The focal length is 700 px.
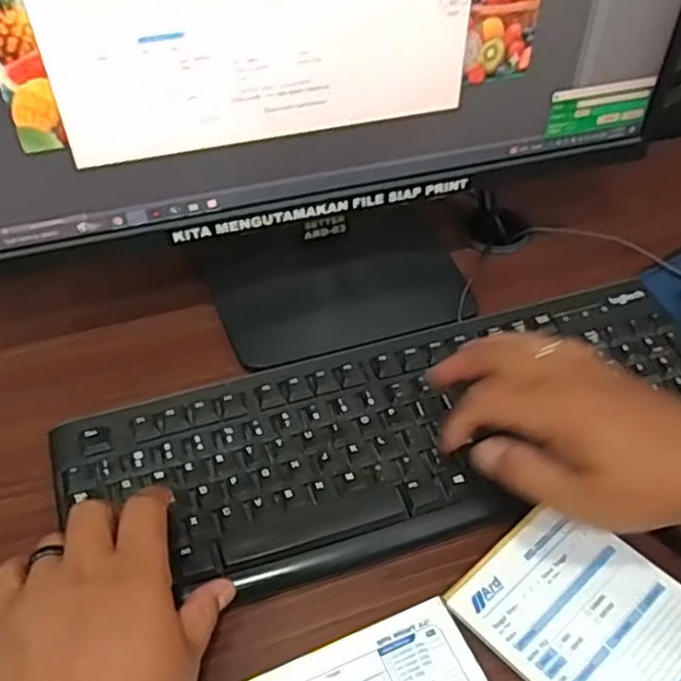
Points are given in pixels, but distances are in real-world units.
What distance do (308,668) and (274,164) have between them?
1.191ft

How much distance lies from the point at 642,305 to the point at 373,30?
271 millimetres

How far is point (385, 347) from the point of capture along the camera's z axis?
19.59 inches

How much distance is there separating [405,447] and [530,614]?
0.126m

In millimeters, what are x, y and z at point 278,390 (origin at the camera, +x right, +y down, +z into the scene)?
(-41, 36, 471)

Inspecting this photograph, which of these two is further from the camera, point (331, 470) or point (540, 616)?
point (331, 470)

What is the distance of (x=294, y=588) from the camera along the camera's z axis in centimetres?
38.7

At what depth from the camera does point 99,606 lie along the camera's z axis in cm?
28.9

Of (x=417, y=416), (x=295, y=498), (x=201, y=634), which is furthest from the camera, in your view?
(x=417, y=416)

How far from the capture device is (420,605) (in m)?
0.379

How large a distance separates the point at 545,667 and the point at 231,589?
0.174 meters

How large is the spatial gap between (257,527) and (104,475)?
0.332ft

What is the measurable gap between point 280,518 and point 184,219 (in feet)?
0.690

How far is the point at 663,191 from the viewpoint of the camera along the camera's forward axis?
688 mm

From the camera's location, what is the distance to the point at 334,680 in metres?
0.349

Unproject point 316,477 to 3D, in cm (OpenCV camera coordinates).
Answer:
(-1.4, 8.6, 42.1)

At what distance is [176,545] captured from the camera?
38.9 cm

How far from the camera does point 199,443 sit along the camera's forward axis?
440 millimetres

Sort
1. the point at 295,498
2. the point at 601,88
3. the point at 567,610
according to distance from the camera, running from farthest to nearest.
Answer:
the point at 601,88
the point at 295,498
the point at 567,610

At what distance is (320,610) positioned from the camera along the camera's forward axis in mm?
381

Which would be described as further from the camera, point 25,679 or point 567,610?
point 567,610

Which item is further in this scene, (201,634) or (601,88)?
(601,88)

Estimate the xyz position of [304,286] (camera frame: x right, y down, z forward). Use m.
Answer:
(-0.027, -0.038, 0.557)
